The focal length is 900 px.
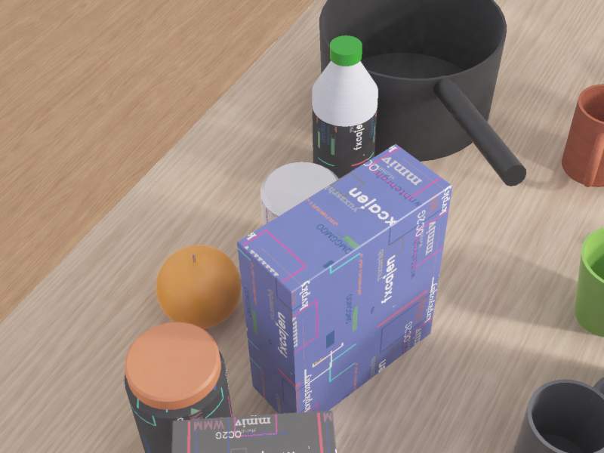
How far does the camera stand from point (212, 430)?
23.24 inches

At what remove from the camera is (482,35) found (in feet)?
3.363

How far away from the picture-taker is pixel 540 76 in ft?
3.535

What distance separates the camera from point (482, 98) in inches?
37.67

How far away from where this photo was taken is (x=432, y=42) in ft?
3.566

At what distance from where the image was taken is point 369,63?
3.589 ft

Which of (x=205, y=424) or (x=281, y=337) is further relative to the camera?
(x=281, y=337)

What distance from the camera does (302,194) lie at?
79.9 cm

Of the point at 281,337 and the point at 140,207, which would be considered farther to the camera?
the point at 140,207

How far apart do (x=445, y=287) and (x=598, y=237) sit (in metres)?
0.149

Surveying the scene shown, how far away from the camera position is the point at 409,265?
0.715 metres

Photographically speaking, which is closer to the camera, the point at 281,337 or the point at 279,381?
the point at 281,337

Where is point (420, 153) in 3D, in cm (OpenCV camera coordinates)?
(12.9, -7.9, 97.3)

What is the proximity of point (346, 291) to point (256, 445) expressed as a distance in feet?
0.468

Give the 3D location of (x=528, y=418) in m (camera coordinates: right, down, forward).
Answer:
(0.170, 0.144, 0.673)

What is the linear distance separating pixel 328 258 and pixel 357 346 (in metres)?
0.129

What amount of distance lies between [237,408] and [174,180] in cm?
29.5
